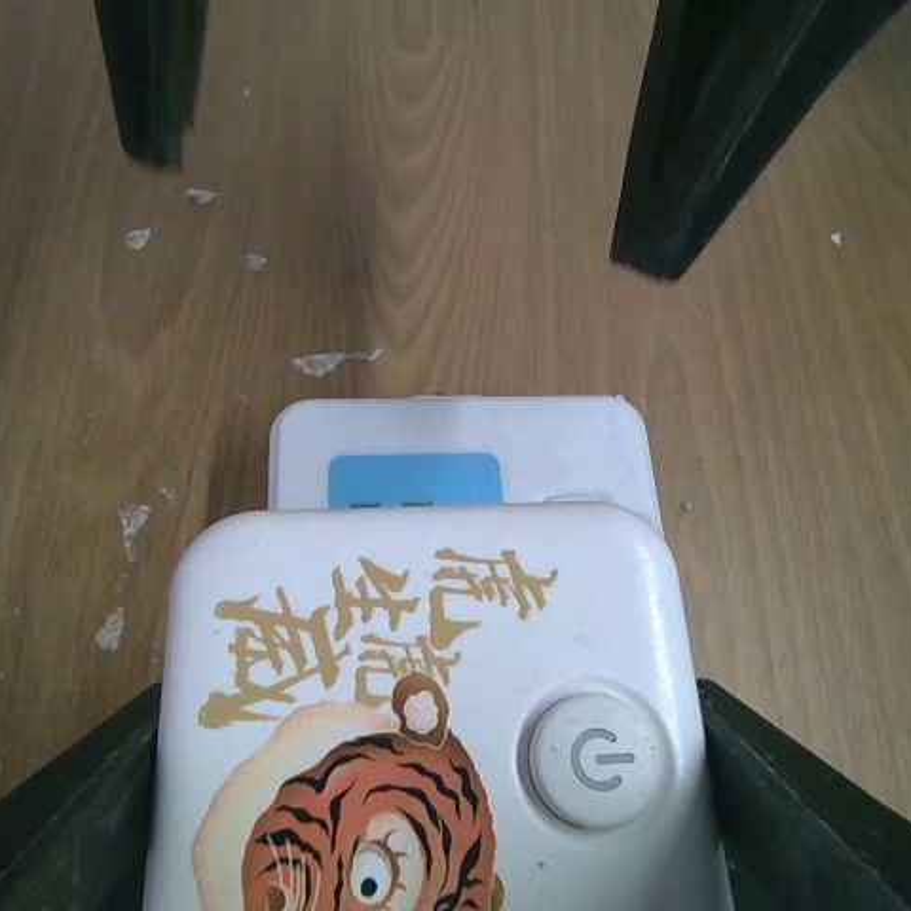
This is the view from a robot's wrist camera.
How much distance separates the camera from the round power button at (598, 754)? about 2.9 inches
How wide is the round power button at (598, 754), for grasping purposes? about 0.6 inches
